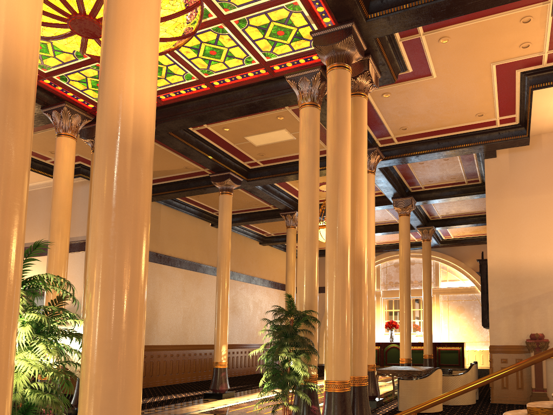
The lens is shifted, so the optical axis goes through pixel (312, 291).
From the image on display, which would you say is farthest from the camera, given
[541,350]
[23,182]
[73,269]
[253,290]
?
[253,290]

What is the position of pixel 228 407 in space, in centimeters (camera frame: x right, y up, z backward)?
(-184, -255, -1030)

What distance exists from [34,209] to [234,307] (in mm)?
8058

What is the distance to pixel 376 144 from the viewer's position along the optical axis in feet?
37.2

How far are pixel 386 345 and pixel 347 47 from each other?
1506 cm

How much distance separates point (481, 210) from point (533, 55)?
9759 mm

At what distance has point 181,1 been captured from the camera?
246 inches

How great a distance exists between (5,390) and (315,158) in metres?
6.38

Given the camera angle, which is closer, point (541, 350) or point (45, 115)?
point (45, 115)

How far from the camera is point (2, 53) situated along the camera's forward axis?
213cm

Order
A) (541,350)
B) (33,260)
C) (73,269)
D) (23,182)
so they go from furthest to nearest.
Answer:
(73,269) → (541,350) → (33,260) → (23,182)

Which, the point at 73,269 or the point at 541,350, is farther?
the point at 73,269

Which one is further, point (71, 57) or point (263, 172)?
point (263, 172)

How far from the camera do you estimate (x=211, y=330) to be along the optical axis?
18.1 meters

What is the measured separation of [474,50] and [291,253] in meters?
9.42

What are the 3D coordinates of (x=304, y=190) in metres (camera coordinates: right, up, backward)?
(-0.17, 1.64, -7.67)

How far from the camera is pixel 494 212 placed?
37.3 ft

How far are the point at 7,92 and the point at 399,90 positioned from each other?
8.02 metres

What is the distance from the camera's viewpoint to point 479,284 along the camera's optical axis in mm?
21760

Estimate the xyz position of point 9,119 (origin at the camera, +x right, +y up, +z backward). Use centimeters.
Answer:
(-139, 78, -213)

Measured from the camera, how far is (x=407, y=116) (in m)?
10.0

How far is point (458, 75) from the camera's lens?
8479mm

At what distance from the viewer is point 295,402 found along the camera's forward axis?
735 cm
